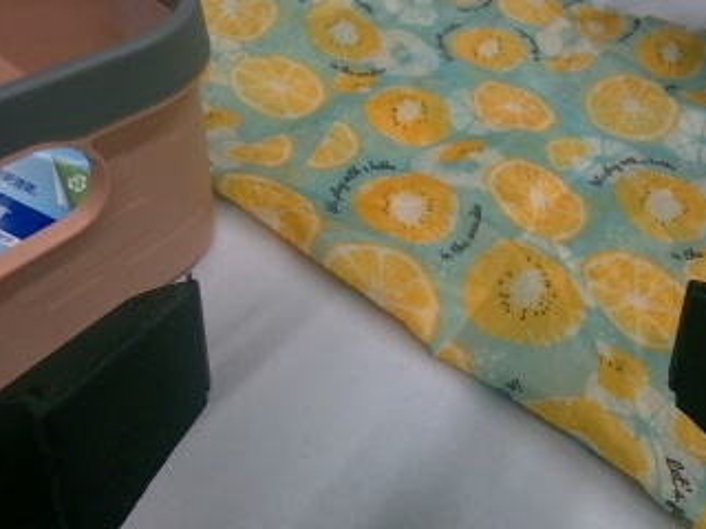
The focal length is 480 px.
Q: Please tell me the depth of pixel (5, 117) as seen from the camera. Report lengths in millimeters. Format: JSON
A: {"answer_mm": 101}
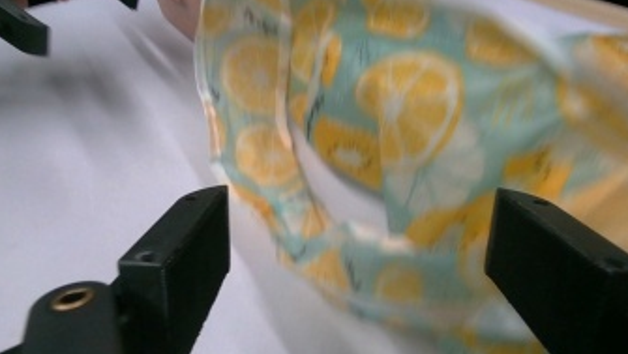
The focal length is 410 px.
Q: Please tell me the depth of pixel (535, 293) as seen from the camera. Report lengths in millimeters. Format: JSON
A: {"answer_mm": 81}
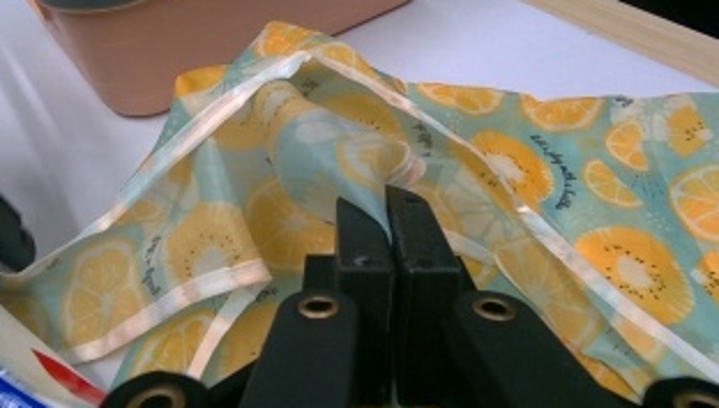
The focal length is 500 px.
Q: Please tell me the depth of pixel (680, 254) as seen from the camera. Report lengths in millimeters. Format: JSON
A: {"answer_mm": 222}
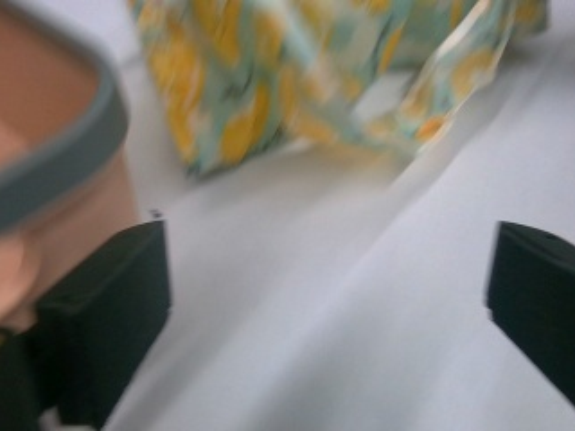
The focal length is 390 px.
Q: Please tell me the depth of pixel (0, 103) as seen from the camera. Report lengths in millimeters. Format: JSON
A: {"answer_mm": 204}
